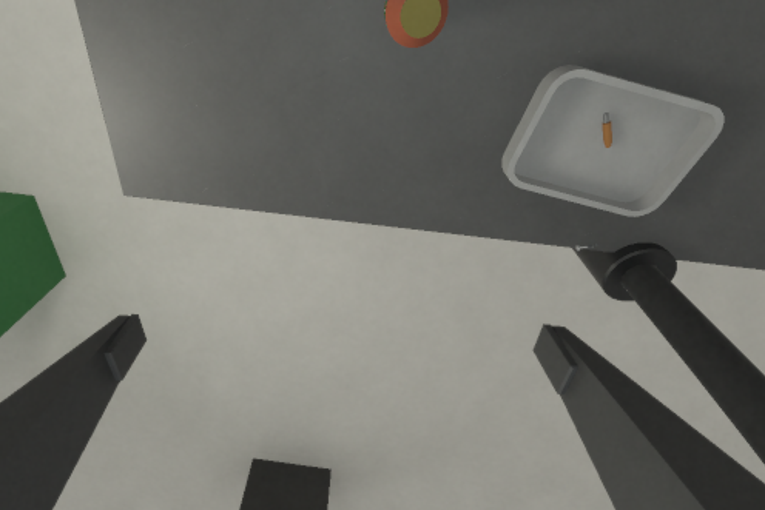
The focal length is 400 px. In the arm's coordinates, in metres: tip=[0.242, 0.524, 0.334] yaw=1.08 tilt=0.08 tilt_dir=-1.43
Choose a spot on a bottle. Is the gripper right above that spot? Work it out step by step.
Bottle: pixel (415, 10)
Going straight down, the gripper lands at: (367, 68)
Offset right in the image ≈ 0.035 m
Offset up in the image ≈ 0.061 m
Image right, in the arm's axes = (cos(yaw), sin(yaw)) = (cos(1.08), sin(1.08)) = (0.471, 0.882)
Image up, in the arm's axes = (-sin(yaw), cos(yaw)) = (-0.882, 0.471)
Move = offset right × image right + offset up × image up = 0.035 × (0.471, 0.882) + 0.061 × (-0.882, 0.471) = (-0.037, 0.060) m
Target = tip + move = (0.242, 0.524) + (-0.037, 0.060) = (0.205, 0.584) m
Distance to move = √((-0.037)² + 0.060²) = 0.070 m
Lined up (within 0.02 m)? 0.070 ≥ 0.02, so no
